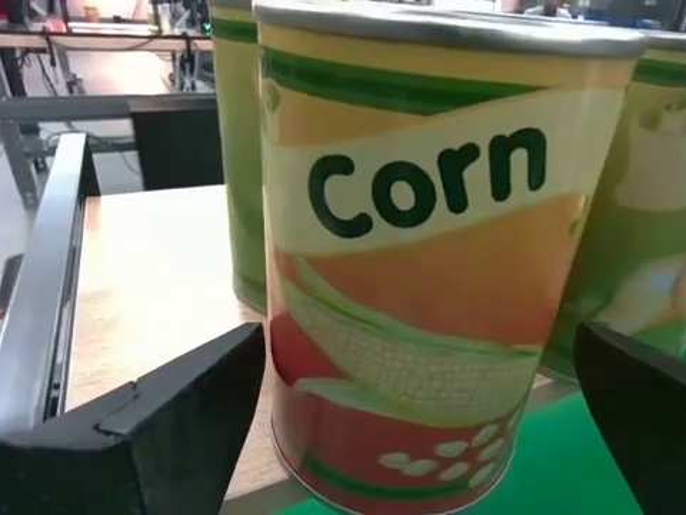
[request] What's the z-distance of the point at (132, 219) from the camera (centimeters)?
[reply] 21.7 cm.
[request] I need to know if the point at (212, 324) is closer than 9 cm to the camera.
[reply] no
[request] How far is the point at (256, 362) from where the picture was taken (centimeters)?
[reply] It's roughly 10.2 cm from the lens.
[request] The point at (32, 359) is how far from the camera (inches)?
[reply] It's 3.7 in away.
